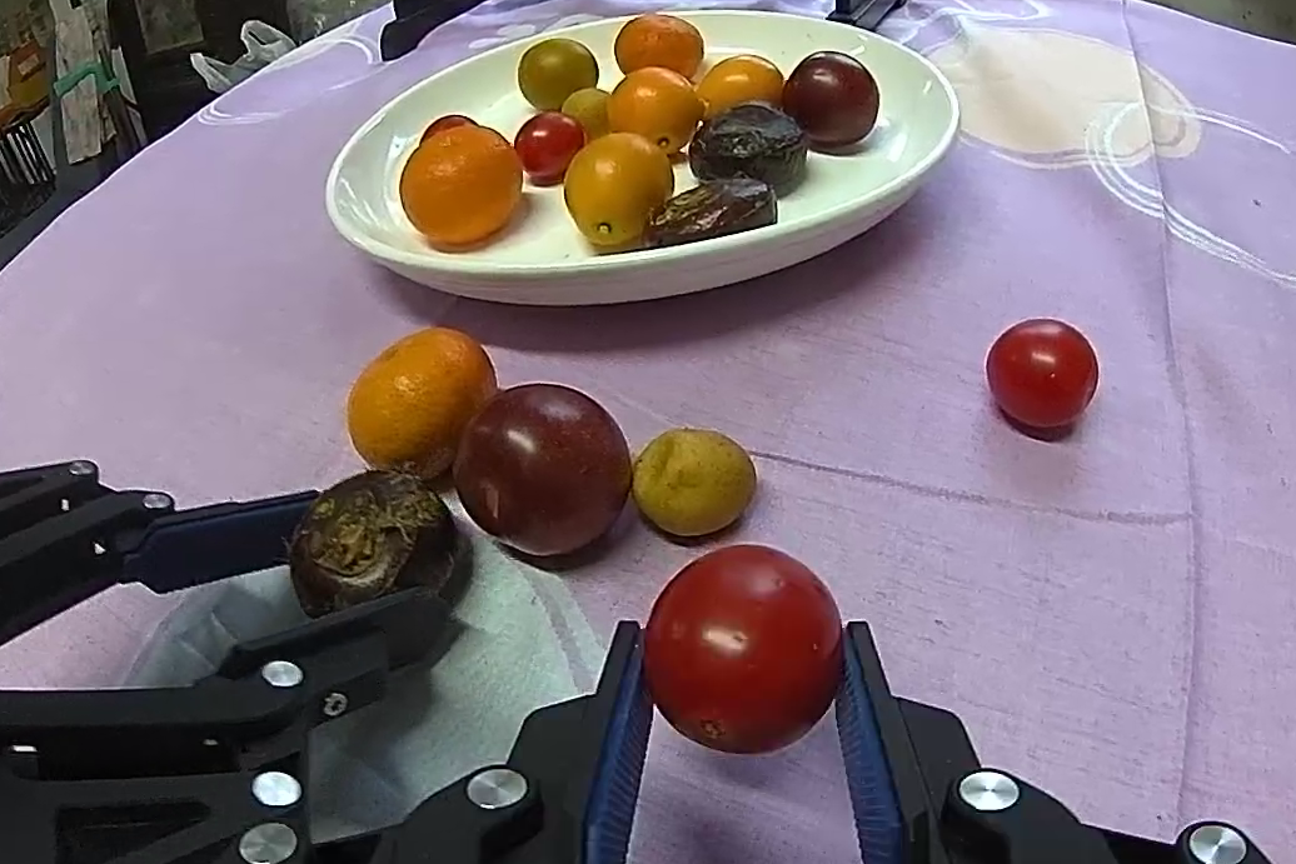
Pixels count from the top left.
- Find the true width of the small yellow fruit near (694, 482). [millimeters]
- 28 mm
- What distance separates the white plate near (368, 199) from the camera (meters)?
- 0.274 m
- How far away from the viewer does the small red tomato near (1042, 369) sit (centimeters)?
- 18.9 cm
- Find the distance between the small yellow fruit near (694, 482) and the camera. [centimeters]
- 17.2 cm
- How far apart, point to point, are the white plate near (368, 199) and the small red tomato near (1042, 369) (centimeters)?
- 25.7 cm
